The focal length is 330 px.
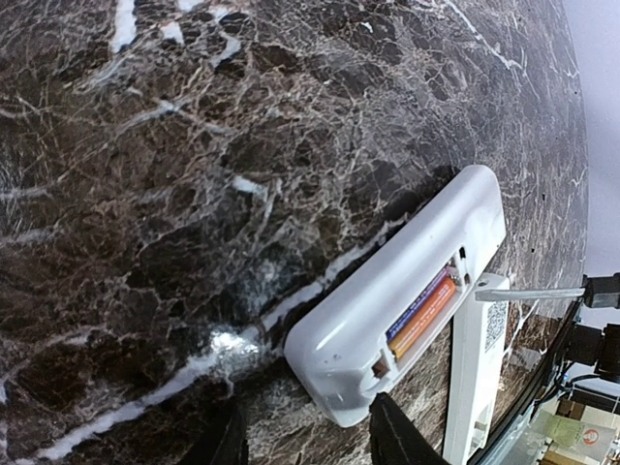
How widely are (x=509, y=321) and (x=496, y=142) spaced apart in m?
0.140

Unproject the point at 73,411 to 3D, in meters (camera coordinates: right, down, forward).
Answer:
(-0.063, 0.049, 0.068)

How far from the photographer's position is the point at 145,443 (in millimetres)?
80

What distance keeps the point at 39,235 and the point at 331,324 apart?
8.3 cm

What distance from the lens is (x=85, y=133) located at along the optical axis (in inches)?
2.59

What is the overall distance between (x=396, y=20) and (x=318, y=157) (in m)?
0.078

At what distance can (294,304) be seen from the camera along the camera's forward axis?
0.105 metres

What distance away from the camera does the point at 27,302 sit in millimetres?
61

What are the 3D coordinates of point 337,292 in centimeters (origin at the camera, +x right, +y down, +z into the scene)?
(1.1, 1.9, 10.5)

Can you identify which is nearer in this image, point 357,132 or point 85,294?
point 85,294

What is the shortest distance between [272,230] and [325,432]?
8.8 cm

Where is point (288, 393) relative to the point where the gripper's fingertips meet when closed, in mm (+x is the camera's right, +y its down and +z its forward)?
(-7, 2, 15)

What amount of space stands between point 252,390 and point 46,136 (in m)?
0.095

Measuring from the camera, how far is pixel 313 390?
0.310ft

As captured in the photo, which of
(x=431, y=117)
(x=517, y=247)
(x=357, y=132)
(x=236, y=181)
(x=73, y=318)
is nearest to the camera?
(x=73, y=318)

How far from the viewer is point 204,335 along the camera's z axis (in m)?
0.089

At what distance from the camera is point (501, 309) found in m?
0.157

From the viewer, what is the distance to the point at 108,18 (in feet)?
0.208

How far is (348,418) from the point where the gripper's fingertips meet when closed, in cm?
1.8

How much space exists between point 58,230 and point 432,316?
12.6cm

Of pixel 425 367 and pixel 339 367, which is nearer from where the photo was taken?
pixel 339 367

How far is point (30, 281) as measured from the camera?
6.1 centimetres

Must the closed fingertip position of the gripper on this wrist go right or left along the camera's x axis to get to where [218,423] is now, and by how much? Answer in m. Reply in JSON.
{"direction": "left", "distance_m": 0.024}

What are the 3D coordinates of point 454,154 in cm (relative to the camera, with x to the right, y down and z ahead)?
(7.6, -3.9, 15.0)

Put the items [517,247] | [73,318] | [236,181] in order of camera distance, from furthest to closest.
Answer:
[517,247]
[236,181]
[73,318]

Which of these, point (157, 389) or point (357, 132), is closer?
point (157, 389)

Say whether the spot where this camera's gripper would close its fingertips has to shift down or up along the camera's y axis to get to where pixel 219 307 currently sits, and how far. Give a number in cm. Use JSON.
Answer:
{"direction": "up", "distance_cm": 3.3}
